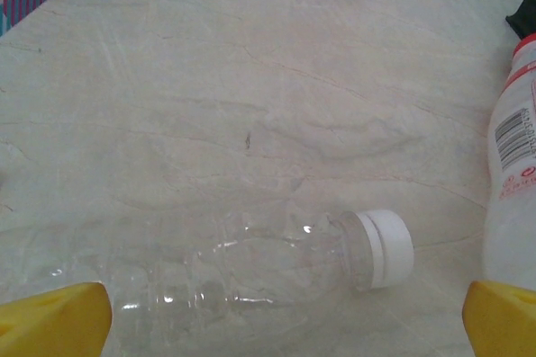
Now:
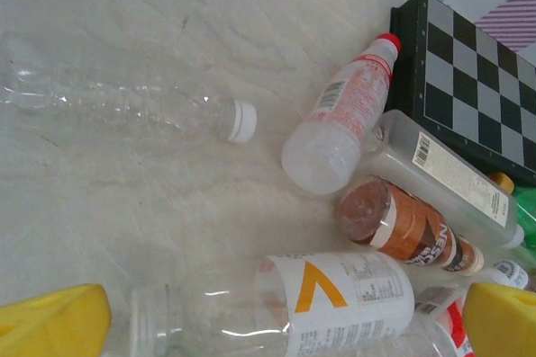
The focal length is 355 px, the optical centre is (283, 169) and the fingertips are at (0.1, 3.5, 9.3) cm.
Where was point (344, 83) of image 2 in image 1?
[527, 110]
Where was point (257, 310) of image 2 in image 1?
out of view
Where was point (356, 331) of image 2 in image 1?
out of view
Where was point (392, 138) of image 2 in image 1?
out of view
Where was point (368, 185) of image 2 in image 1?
out of view
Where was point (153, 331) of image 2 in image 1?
out of view
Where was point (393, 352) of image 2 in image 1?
out of view
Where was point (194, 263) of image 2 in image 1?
out of view
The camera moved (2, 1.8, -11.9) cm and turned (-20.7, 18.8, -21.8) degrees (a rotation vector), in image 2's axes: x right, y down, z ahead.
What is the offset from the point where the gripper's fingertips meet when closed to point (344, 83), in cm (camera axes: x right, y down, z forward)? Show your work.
In image 1: (527, 110)
Lens distortion: small
With the camera's turn undone = (527, 110) rotated by (20.7, -18.8, 21.8) degrees = (423, 60)
Parallax in x = 423 − 344 = 79 px
Pixels from centre = 423 − 283 = 140 px
Depth = (focal length × move right − pixels from centre × move ahead) / parallax = (355 × 2 − 140 × (-11.9)) / 79 = (710 − (-1666)) / 79 = 2376 / 79 = 30.1 cm
Right of the camera = (x − centre x) × depth / focal length = (344 − 283) × 30.1 / 355 = 5.2 cm
Down from the camera = (y − centre y) × depth / focal length = (83 − 169) × 30.1 / 355 = -7.3 cm
Offset = (right, down, depth) − fingertips = (5.2, -7.3, 30.1) − (0.1, 3.5, 9.3) = (5.1, -10.8, 20.8) cm
Between the fingers? no
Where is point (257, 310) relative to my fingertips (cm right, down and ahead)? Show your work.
In image 1: out of view, so can't triangulate
Estimated depth ≈ 21.9 cm
Right of the camera = (x − centre x) × depth / focal length = (257 − 283) × 21.9 / 355 = -1.6 cm
Down from the camera = (y − centre y) × depth / focal length = (310 − 169) × 21.9 / 355 = 8.7 cm
Offset = (right, down, depth) − fingertips = (-1.6, 8.7, 21.9) − (0.1, 3.5, 9.3) = (-1.7, 5.2, 12.6) cm
Between the fingers? no
